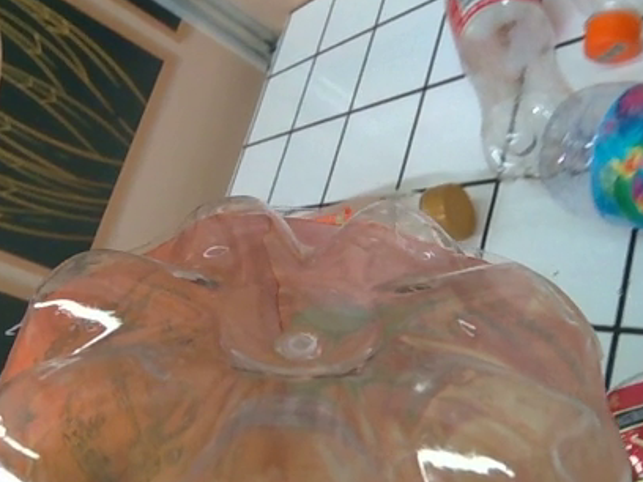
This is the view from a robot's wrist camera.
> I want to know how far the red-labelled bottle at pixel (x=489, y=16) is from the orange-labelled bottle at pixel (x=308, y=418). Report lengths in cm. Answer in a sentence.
The orange-labelled bottle at pixel (x=308, y=418) lies at a distance from the red-labelled bottle at pixel (x=489, y=16) of about 41.1 cm.
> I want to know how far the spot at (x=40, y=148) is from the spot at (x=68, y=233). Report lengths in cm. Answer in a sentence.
The spot at (x=68, y=233) lies at a distance from the spot at (x=40, y=148) of about 10.3 cm.
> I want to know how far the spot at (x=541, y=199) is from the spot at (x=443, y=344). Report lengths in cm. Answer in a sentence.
The spot at (x=443, y=344) lies at a distance from the spot at (x=541, y=199) of about 35.1 cm.
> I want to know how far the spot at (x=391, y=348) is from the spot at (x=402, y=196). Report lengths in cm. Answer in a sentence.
The spot at (x=402, y=196) lies at a distance from the spot at (x=391, y=348) of about 43.6 cm.
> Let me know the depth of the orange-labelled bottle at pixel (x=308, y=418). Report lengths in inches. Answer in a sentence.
The distance between the lens and the orange-labelled bottle at pixel (x=308, y=418) is 2.4 in.
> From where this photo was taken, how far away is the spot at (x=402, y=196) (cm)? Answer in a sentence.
The camera is separated from the spot at (x=402, y=196) by 50.3 cm.
